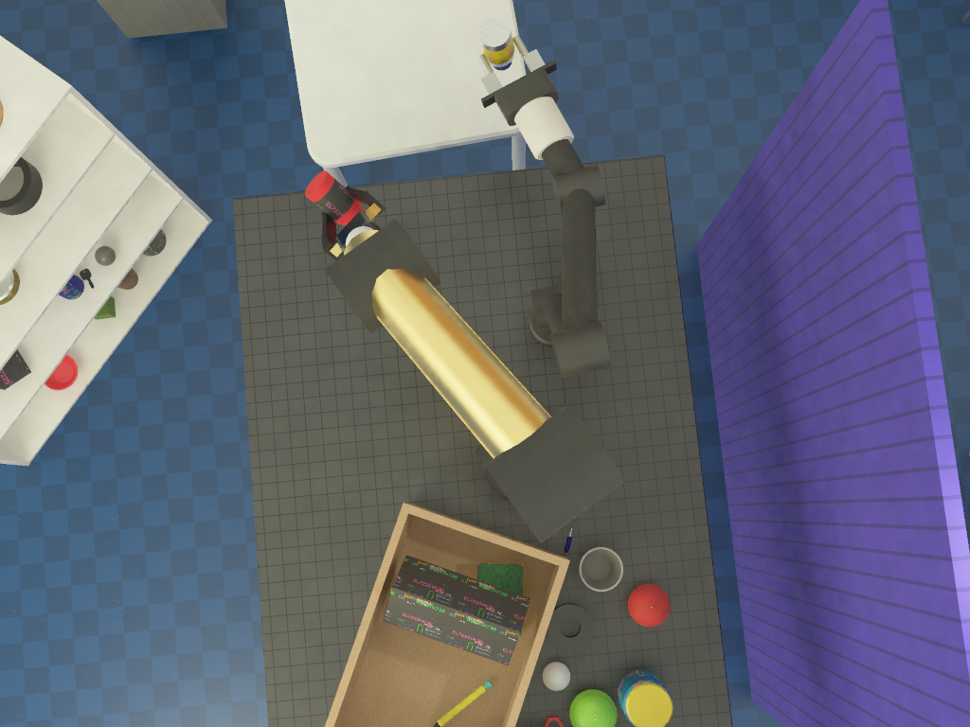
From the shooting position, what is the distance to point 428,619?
167.3cm

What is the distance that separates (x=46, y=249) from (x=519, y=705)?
128.5 centimetres

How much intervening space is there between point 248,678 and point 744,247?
1.413 m

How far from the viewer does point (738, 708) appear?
8.160ft

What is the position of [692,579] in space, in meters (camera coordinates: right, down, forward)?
(0.324, 0.338, 1.784)

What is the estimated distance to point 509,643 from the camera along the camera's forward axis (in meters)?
1.659

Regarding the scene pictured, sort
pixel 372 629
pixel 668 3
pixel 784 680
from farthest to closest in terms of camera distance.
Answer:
pixel 668 3
pixel 784 680
pixel 372 629

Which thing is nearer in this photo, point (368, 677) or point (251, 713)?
point (368, 677)

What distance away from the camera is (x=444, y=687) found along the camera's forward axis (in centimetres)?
177.1

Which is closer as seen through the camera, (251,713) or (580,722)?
(580,722)

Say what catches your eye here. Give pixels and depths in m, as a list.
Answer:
- cup (601, 569): 1.786 m
- jar (645, 700): 1.640 m

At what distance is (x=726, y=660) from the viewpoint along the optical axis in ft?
8.205

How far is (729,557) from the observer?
8.298 ft

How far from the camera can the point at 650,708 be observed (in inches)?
64.51

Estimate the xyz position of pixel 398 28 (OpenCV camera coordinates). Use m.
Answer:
(-0.169, -0.652, 2.225)

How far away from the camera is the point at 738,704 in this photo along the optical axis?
2488mm

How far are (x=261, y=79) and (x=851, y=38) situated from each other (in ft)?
5.388

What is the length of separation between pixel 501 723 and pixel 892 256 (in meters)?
0.920
